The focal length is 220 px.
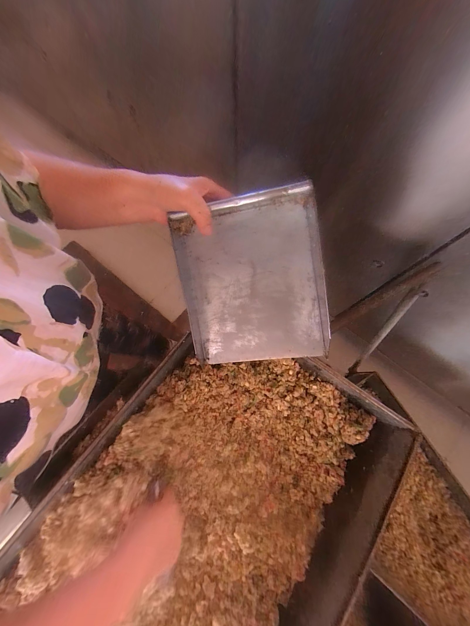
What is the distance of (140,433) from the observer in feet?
1.285

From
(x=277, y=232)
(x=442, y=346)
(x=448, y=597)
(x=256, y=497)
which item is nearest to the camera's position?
(x=277, y=232)

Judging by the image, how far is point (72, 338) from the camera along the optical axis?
266mm

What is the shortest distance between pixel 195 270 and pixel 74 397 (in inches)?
9.61

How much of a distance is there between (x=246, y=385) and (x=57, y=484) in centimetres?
34.6

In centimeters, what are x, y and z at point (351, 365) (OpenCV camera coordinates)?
(55.5, 25.0, 104.7)

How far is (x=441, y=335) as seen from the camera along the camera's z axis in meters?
1.015

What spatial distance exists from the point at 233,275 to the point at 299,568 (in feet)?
1.716

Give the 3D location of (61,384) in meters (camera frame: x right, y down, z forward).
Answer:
(-0.202, 0.084, 0.255)

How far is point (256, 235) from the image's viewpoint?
349mm

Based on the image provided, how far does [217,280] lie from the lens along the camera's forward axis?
374 mm

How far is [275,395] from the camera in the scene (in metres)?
0.496

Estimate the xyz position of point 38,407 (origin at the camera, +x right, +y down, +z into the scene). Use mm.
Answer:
(-208, 100, 232)

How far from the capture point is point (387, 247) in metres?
0.702

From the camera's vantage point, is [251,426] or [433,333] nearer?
[251,426]

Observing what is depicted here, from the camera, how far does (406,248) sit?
0.663 meters

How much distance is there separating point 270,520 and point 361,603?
441 mm

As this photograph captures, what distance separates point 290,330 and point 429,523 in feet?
3.624

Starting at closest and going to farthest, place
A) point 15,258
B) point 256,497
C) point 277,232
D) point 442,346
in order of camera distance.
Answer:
point 15,258 → point 277,232 → point 256,497 → point 442,346

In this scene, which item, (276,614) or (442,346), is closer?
(276,614)

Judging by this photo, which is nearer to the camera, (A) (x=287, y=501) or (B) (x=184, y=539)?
(B) (x=184, y=539)

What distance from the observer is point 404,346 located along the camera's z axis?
1132 millimetres

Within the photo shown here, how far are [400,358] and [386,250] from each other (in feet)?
2.460
